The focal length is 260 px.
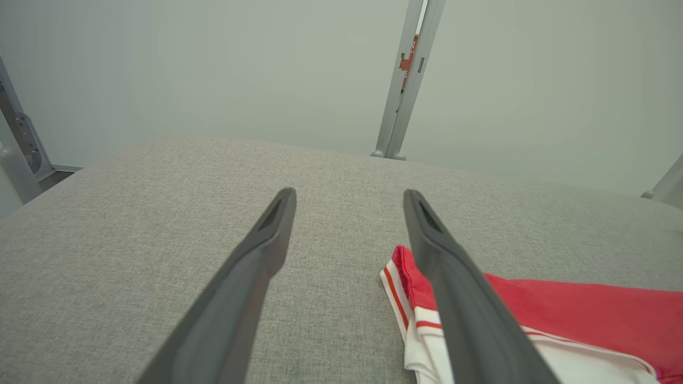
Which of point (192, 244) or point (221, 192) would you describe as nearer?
point (192, 244)

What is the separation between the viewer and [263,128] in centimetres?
71.6

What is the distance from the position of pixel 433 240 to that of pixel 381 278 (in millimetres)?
153

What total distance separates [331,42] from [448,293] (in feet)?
2.140

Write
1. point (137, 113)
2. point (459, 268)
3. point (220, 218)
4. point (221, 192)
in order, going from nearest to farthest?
point (459, 268)
point (220, 218)
point (221, 192)
point (137, 113)

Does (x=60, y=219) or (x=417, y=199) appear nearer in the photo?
(x=417, y=199)

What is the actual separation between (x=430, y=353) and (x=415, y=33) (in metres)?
0.646

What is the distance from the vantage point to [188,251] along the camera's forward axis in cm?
21.5

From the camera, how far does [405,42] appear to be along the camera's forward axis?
2.007 ft

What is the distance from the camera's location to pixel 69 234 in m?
0.215

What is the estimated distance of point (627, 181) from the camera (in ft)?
2.743

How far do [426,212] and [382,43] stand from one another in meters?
0.627

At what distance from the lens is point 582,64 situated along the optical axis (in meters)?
0.639

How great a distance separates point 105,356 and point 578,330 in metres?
0.331

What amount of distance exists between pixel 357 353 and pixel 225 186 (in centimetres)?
22.0

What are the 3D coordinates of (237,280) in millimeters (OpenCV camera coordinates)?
(-27, 25, 65)

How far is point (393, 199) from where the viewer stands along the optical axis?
0.315 m

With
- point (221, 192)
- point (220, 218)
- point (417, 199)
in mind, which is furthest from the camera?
point (221, 192)

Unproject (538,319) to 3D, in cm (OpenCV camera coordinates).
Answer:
(15.5, 11.0, 20.0)

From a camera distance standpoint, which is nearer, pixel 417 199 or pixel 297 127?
pixel 417 199

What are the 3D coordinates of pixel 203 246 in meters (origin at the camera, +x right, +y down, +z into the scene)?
(-0.121, 0.055, 0.221)

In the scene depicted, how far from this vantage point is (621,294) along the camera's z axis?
22.6 centimetres

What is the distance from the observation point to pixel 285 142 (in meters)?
0.737
